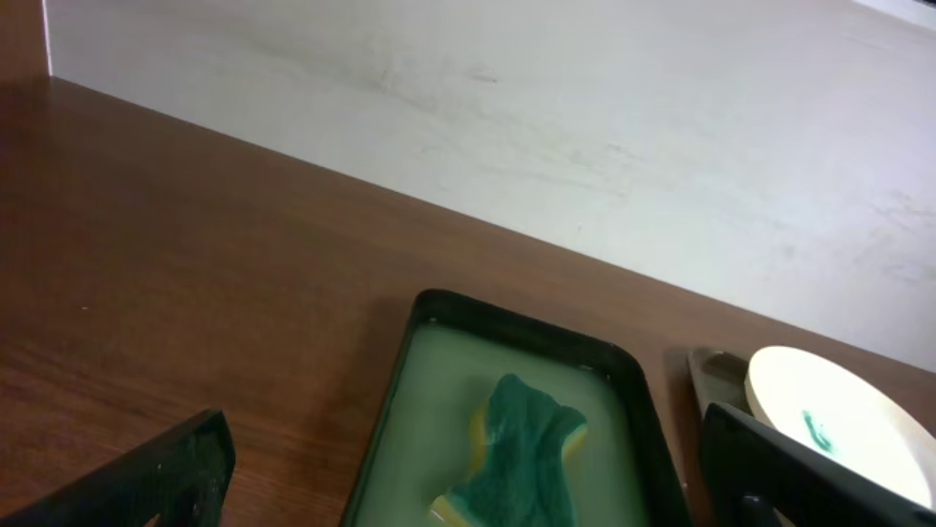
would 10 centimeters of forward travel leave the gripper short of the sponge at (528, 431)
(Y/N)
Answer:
Y
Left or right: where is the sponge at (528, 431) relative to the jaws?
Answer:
Right, as far as I can tell.
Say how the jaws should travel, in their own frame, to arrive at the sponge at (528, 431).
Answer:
It's 3.7 centimeters right, 15.2 centimeters down and 15.0 centimeters forward in the gripper's frame.
